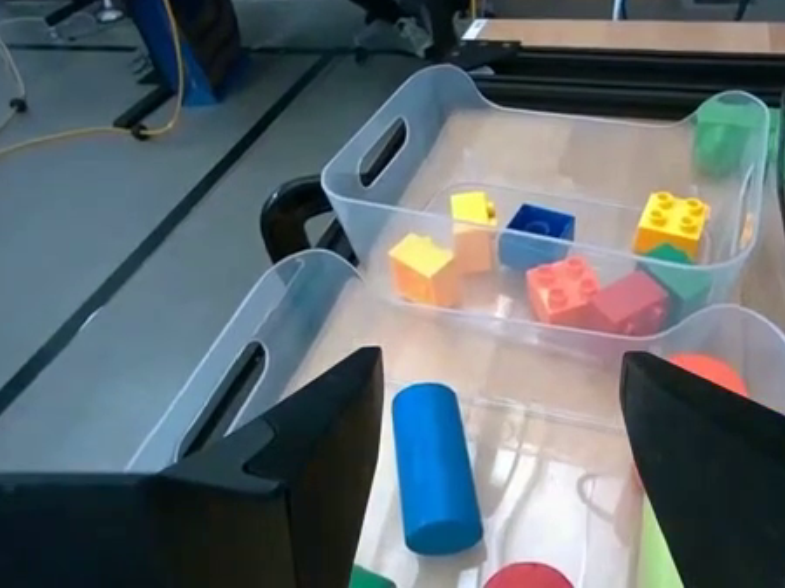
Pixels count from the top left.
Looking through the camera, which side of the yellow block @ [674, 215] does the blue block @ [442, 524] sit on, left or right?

Left

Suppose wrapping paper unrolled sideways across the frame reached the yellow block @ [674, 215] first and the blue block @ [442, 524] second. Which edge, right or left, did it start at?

Right

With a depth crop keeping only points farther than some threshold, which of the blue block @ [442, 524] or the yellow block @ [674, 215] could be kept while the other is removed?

The yellow block

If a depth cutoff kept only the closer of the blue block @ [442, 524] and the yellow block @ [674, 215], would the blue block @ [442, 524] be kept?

Yes

